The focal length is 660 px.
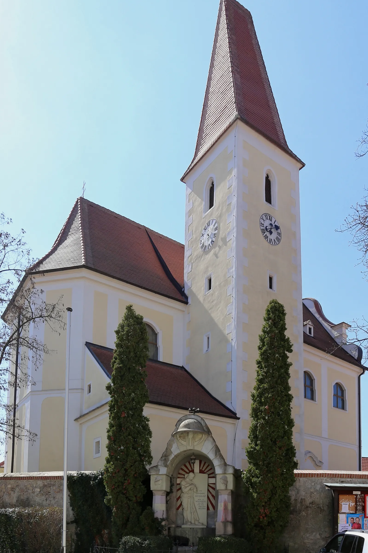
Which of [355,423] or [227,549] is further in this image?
[355,423]

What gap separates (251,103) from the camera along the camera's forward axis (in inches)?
1143

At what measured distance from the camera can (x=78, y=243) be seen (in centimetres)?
2543

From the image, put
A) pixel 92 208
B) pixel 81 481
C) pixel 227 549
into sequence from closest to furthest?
pixel 227 549 → pixel 81 481 → pixel 92 208

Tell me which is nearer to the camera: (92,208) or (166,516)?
(166,516)

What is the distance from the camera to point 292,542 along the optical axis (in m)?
15.7

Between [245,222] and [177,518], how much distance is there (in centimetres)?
1216

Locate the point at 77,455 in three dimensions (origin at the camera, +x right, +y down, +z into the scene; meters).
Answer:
(-3.49, 5.84, 21.49)

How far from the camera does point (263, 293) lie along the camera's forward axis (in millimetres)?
24915

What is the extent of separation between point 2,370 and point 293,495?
8.59m

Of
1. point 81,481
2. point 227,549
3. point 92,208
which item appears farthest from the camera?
point 92,208

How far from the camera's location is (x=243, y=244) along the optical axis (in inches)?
983

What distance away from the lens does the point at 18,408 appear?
24936 millimetres

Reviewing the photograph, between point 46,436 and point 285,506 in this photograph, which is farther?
point 46,436

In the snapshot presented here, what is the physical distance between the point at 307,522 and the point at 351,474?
1569 millimetres

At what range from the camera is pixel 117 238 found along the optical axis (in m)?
27.6

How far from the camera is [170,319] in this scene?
1039 inches

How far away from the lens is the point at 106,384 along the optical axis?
19.8m

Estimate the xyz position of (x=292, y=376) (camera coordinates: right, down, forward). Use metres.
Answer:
(4.09, 3.75, 24.73)

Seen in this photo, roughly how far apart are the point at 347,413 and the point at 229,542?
17967 mm

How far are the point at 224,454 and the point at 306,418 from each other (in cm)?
725

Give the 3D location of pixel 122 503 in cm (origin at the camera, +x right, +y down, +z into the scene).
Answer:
(-152, 557, 1609)

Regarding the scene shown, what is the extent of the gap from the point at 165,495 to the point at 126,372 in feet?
10.5
